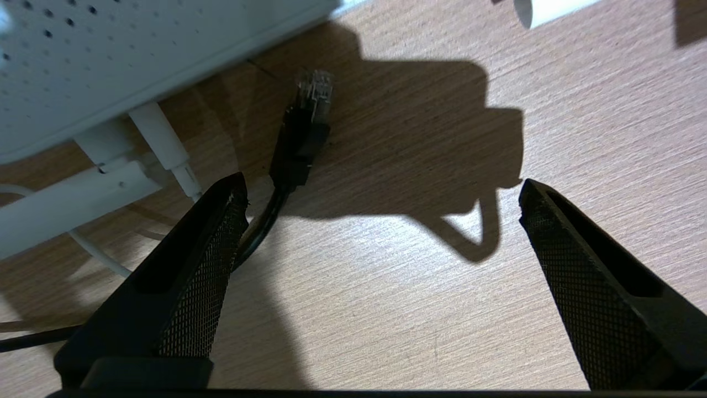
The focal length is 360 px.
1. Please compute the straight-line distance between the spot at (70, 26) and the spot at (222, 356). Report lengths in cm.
14.5 cm
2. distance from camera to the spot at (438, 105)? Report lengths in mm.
123 mm
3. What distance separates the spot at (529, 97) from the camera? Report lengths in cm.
12.2 cm
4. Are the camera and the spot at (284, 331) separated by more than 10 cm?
yep
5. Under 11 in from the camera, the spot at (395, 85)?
yep
